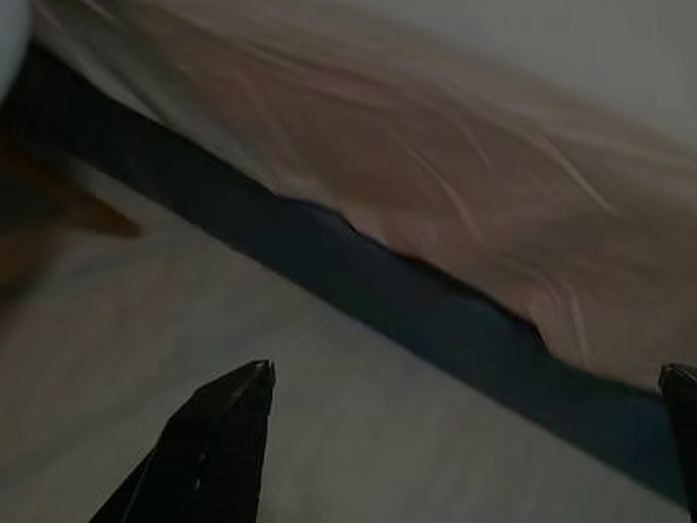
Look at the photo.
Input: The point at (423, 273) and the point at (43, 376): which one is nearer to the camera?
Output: The point at (423, 273).
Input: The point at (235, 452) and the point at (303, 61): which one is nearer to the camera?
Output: The point at (235, 452).
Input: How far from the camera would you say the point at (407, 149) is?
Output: Approx. 19.6 in.
